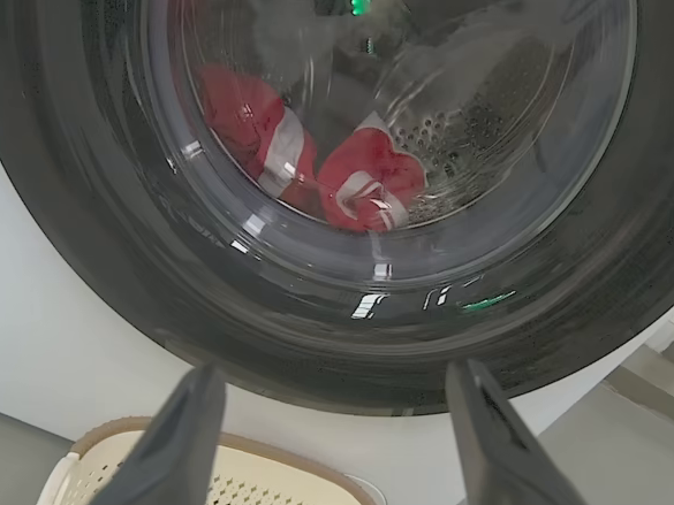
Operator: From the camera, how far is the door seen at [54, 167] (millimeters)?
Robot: Depth: 346 millimeters.
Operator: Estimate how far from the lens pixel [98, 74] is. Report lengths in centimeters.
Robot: Maybe 33 centimeters.
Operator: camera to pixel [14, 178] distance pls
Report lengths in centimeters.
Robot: About 35 centimeters from the camera.
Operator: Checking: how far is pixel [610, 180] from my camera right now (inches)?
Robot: I'd say 13 inches.
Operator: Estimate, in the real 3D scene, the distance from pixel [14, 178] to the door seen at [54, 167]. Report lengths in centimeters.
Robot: Best guess: 3 centimeters.
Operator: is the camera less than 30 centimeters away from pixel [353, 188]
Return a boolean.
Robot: False
